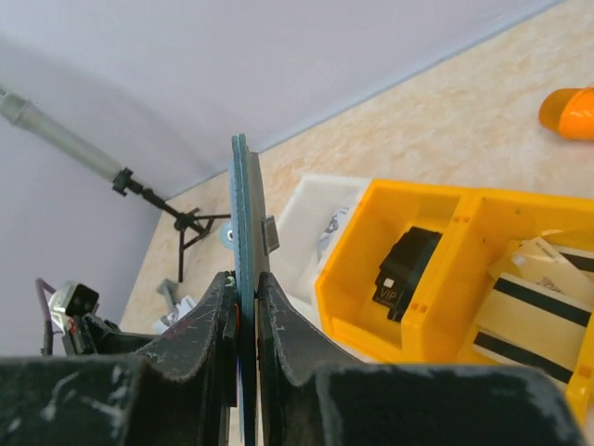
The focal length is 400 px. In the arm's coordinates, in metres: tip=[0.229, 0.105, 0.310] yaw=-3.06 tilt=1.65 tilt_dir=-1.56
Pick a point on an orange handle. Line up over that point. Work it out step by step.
Orange handle: pixel (581, 113)
Where the gripper would land: below the image
Error right in the image ≈ 0.185 m
Error up in the image ≈ 0.242 m
Image right, in the arm's axes = (cos(yaw), sin(yaw)) = (cos(-3.06), sin(-3.06)) = (-0.997, -0.082)
Image up, in the arm's axes = (-sin(yaw), cos(yaw)) = (0.082, -0.997)
Move = error right × image right + error up × image up = 0.185 × (-0.997, -0.082) + 0.242 × (0.082, -0.997) = (-0.165, -0.256) m
Target = tip + move = (0.229, 0.105) + (-0.165, -0.256) = (0.064, -0.151) m
Length of the move = √((-0.165)² + (-0.256)²) = 0.305 m
Already lined up (within 0.02 m)? 0.305 ≥ 0.02, so no
